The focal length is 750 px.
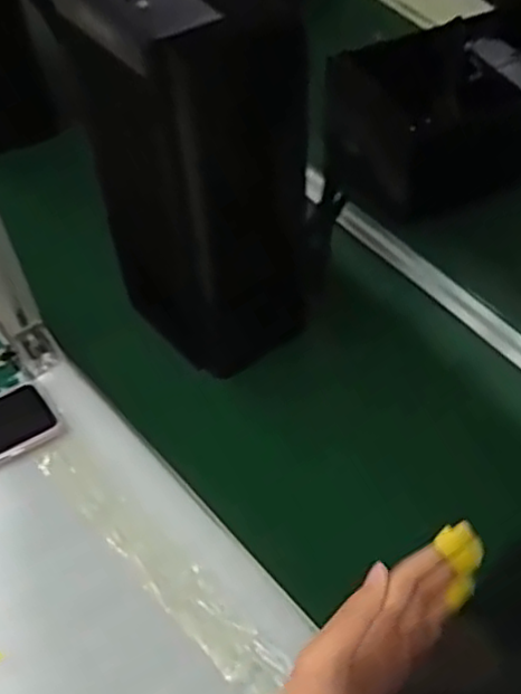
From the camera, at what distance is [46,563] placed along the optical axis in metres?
0.727

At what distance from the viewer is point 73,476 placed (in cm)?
79.3

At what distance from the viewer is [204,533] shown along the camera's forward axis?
711 mm

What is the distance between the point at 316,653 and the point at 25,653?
418mm

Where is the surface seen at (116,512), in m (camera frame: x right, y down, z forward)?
(-0.141, 0.168, 0.758)

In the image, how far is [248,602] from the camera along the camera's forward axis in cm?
66.8

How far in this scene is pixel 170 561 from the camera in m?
0.704

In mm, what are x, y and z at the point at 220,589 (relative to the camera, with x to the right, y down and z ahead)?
(-38, 226, 679)

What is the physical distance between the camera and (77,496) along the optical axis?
0.779 metres

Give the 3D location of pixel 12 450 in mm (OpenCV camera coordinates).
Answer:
(-247, 114, 807)

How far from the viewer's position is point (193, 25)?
670 millimetres

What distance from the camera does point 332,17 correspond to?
1549mm

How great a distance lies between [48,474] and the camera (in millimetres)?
796

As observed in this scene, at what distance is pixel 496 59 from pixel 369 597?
974mm

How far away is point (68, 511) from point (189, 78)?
40.3 cm
